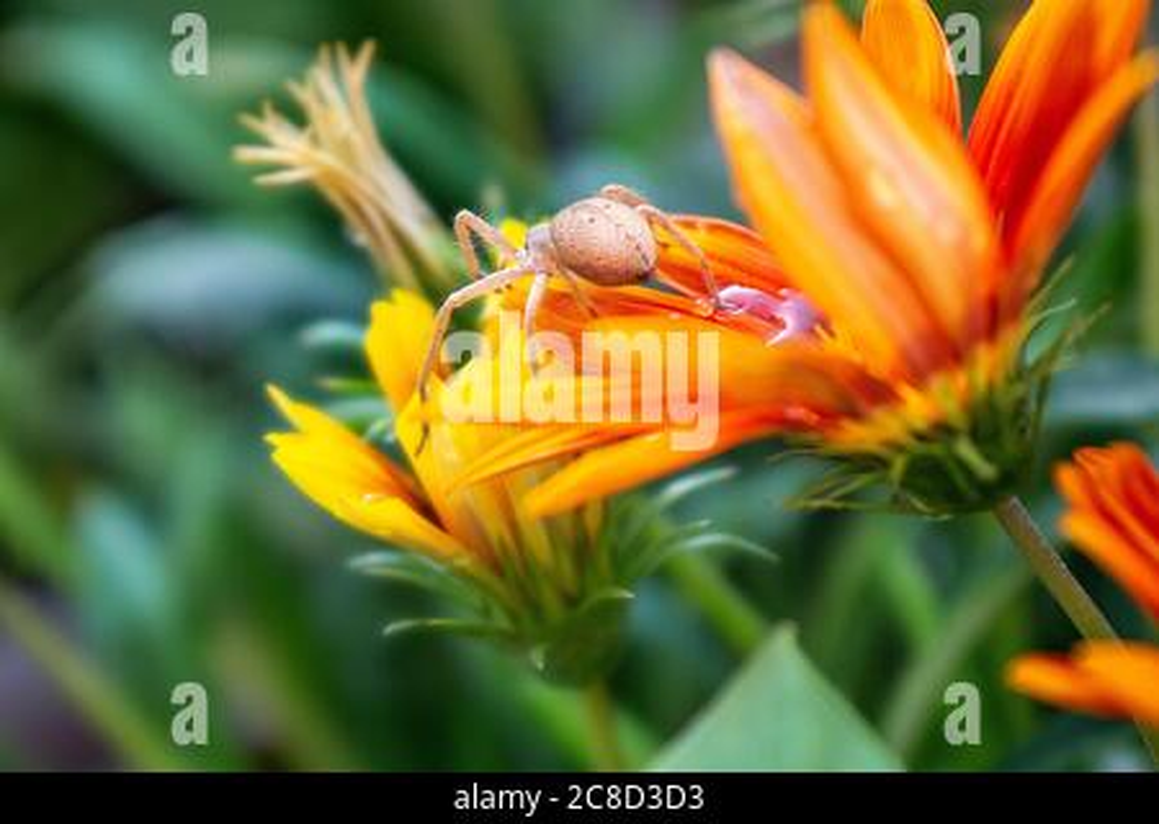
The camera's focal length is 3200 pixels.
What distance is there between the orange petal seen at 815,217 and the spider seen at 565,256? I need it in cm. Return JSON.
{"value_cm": 2.5}

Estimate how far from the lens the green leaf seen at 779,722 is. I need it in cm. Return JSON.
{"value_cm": 20.7}

